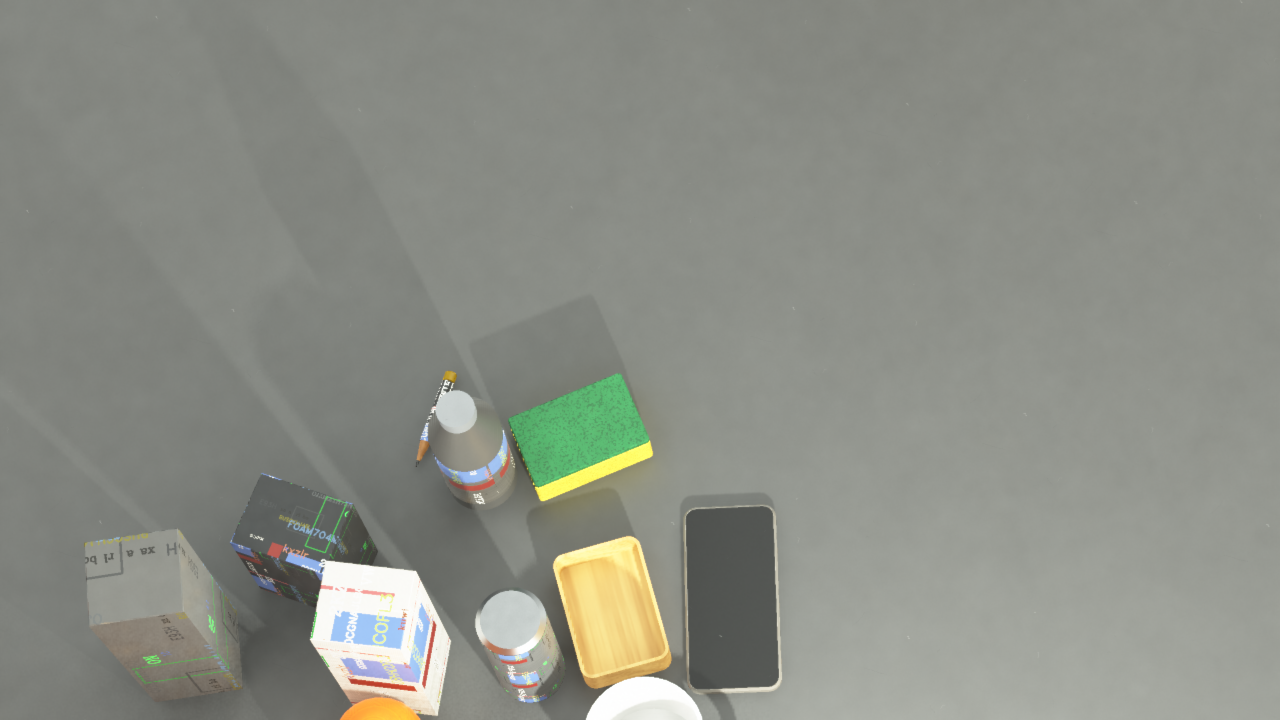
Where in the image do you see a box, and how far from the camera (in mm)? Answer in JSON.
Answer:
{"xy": [381, 635], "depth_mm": 2109}

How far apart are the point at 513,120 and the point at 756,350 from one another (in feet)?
0.98

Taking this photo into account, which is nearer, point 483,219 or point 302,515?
point 302,515

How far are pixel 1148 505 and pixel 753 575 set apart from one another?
31.4 centimetres

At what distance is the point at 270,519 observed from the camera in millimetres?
2219

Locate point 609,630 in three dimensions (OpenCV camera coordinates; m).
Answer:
(-0.024, 0.212, 2.277)

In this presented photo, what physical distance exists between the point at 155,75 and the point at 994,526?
2.695 ft

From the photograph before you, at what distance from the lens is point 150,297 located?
242.6 cm

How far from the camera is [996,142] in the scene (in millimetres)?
2413

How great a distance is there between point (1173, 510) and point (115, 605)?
81.7 centimetres

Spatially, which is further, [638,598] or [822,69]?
[822,69]

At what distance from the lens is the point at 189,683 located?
225.7 cm

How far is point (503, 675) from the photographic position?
2202 millimetres

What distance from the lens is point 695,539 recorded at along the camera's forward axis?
2294 millimetres

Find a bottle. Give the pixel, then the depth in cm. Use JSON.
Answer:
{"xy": [472, 451], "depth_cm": 222.5}

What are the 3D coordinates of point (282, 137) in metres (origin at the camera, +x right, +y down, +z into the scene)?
(-0.304, -0.189, 2.473)

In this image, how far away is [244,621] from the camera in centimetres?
230.9

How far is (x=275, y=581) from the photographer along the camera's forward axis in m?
2.28

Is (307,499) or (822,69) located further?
(822,69)
